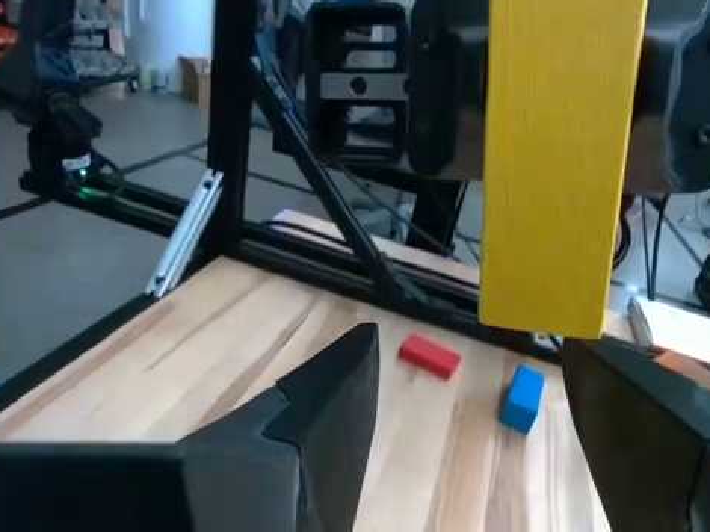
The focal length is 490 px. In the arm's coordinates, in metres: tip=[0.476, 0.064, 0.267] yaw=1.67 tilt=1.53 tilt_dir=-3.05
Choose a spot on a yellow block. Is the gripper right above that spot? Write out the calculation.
Yellow block: at (565, 30)
Spot straight below the gripper: (471, 347)
Gap right in the picture ≈ -0.001 m
Gap up in the picture ≈ 0.001 m
Picture right, in the arm's axes = (cos(yaw), sin(yaw)) = (cos(1.67), sin(1.67)) = (-0.099, 0.995)
Picture up, in the arm's axes = (-sin(yaw), cos(yaw)) = (-0.995, -0.099)
Move = gap right · picture right + gap up · picture up = -0.001 · (-0.099, 0.995) + 0.001 · (-0.995, -0.099) = (-0.001, -0.001) m
Target = tip + move = (0.476, 0.064) + (-0.001, -0.001) = (0.475, 0.063) m
Length of the move = √((-0.001)² + (-0.001)²) = 0.001 m
Lined up (within 0.02 m)? 0.001 < 0.02, so yes
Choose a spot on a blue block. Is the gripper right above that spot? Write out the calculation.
Blue block: at (523, 398)
Spot straight below the gripper: (471, 347)
Gap right in the picture ≈ 0.136 m
Gap up in the picture ≈ 0.283 m, after correcting for the viewing angle (in raw pixels, the point is below the landing spot)
Picture right, in the arm's axes = (cos(yaw), sin(yaw)) = (cos(1.67), sin(1.67)) = (-0.099, 0.995)
Picture up, in the arm's axes = (-sin(yaw), cos(yaw)) = (-0.995, -0.099)
Move = gap right · picture right + gap up · picture up = 0.136 · (-0.099, 0.995) + 0.283 · (-0.995, -0.099) = (-0.295, 0.107) m
Target = tip + move = (0.476, 0.064) + (-0.295, 0.107) = (0.181, 0.171) m
Length of the move = √((-0.295)² + 0.107²) = 0.314 m
Lined up (within 0.02 m)? 0.314 ≥ 0.02, so no
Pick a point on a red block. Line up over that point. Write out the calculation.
Red block: at (428, 355)
Spot straight below the gripper: (471, 347)
Gap right in the picture ≈ 0.047 m, after correcting for the viewing angle (in raw pixels, the point is left of the landing spot)
Gap up in the picture ≈ 0.341 m
Picture right, in the arm's axes = (cos(yaw), sin(yaw)) = (cos(1.67), sin(1.67)) = (-0.099, 0.995)
Picture up, in the arm's axes = (-sin(yaw), cos(yaw)) = (-0.995, -0.099)
Move = gap right · picture right + gap up · picture up = 0.047 · (-0.099, 0.995) + 0.341 · (-0.995, -0.099) = (-0.344, 0.013) m
Target = tip + move = (0.476, 0.064) + (-0.344, 0.013) = (0.132, 0.077) m
Length of the move = √((-0.344)² + 0.013²) = 0.344 m
Already lined up (within 0.02 m)? 0.344 ≥ 0.02, so no
